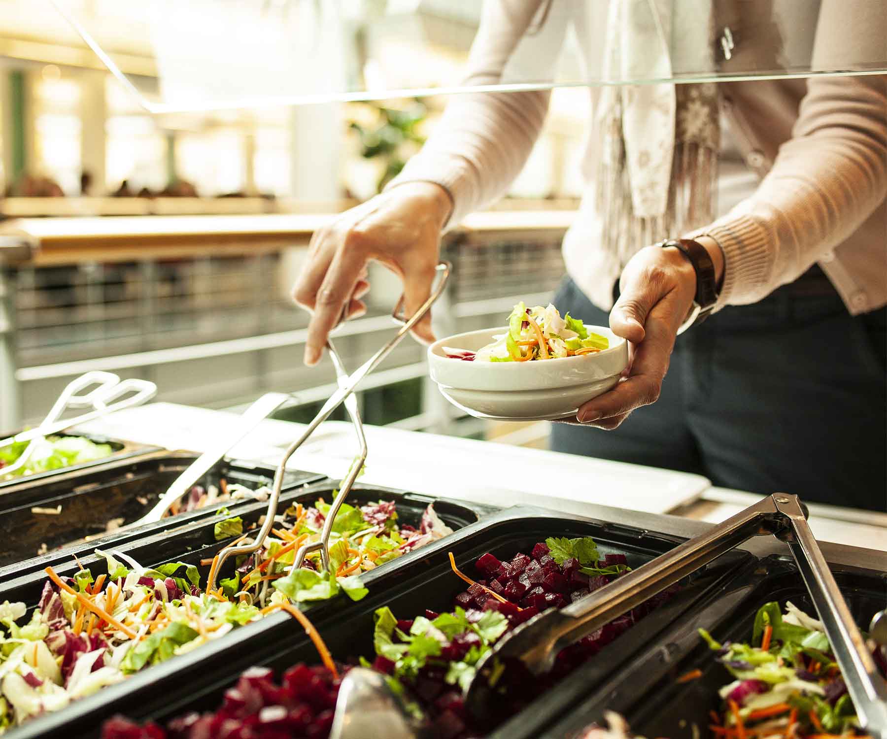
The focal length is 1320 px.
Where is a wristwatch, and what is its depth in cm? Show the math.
Location: (701, 280)
Edges: (690, 239), (704, 319)
Span in pixels = sqrt((704 - 690)**2 + (319 - 239)**2) = 81 px
Physical span ~ 6.0 cm
Distance = focal length * physical span / span in pixels = 1320 * 6.0 / 81 = 97.8 cm
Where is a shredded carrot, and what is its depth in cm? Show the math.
Location: (89, 604)
Edges: (44, 570), (134, 638)
Span in pixels = sqrt((134 - 44)**2 + (638 - 570)**2) = 113 px
Physical span ~ 6.8 cm
Distance = focal length * physical span / span in pixels = 1320 * 6.8 / 113 = 79.4 cm
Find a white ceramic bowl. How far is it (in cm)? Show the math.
Location: (524, 379)
Edges: (432, 379), (618, 377)
Span in pixels = sqrt((618 - 432)**2 + (379 - 377)**2) = 186 px
Physical span ~ 11.7 cm
Distance = focal length * physical span / span in pixels = 1320 * 11.7 / 186 = 83.0 cm
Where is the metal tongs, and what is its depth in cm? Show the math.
Location: (316, 421)
Edges: (212, 589), (441, 262)
Span in pixels = sqrt((441 - 212)**2 + (589 - 262)**2) = 399 px
Physical span ~ 26.9 cm
Distance = focal length * physical span / span in pixels = 1320 * 26.9 / 399 = 89.0 cm
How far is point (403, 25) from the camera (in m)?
0.96
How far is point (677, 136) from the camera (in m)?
1.16
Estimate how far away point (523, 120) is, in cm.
128.2
